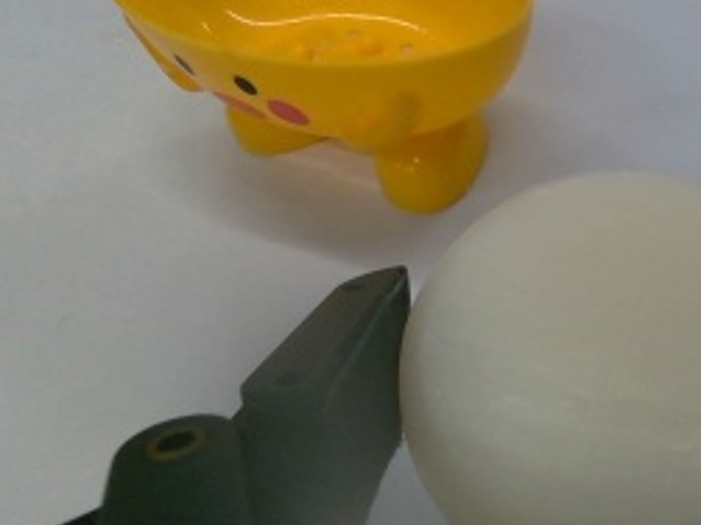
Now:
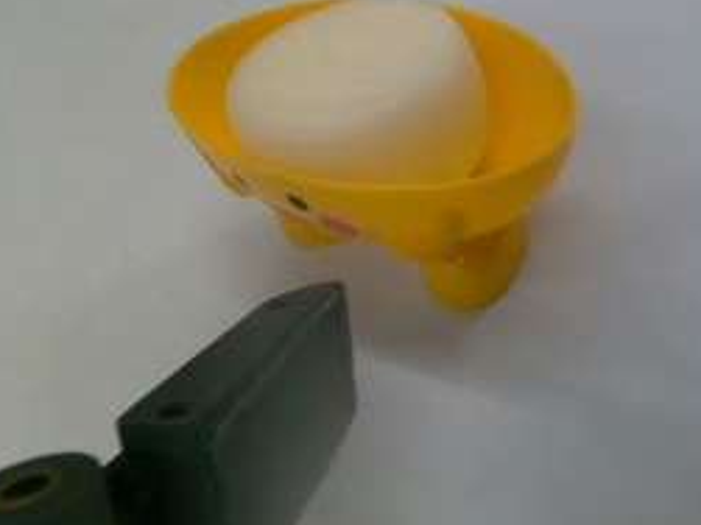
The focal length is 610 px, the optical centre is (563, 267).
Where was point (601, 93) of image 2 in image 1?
[563, 7]
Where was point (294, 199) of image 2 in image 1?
[241, 82]
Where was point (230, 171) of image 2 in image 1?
[172, 55]
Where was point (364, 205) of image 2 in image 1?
[313, 84]
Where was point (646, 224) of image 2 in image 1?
[606, 131]
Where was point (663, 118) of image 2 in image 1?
[625, 31]
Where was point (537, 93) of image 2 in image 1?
out of view
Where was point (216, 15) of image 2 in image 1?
out of view
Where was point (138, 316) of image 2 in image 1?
[80, 224]
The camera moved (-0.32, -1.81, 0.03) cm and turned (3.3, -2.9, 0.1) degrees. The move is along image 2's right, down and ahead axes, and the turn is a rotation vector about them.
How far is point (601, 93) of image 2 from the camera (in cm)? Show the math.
Same point in image 1: (563, 7)
Lens distortion: small
With the camera's turn undone = (563, 7) rotated by (-3.3, 2.9, -0.1) degrees = (593, 47)
Disparity in y = 47 − 93 = -46 px
Pixels from centre = 47 − 267 = -220 px
Depth = (focal length × move down − pixels from centre × move ahead) ÷ disparity = (610 × (-1.81) − (-220) × 0.03) ÷ (-46) = (-1104.1 − (-6.6)) ÷ (-46) = -1097.5 ÷ (-46) = 23.9 cm
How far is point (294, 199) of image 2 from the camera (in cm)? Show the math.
Same point in image 1: (241, 82)
Lens distortion: small
With the camera's turn undone = (241, 82) rotated by (-3.3, 2.9, -0.1) degrees = (284, 124)
Disparity in y = 124 − 199 = -75 px
Pixels from centre = 124 − 267 = -143 px
Depth = (focal length × move down − pixels from centre × move ahead) ÷ disparity = (610 × (-1.81) − (-143) × 0.03) ÷ (-75) = (-1104.1 − (-4.29)) ÷ (-75) = -1099.81 ÷ (-75) = 14.7 cm
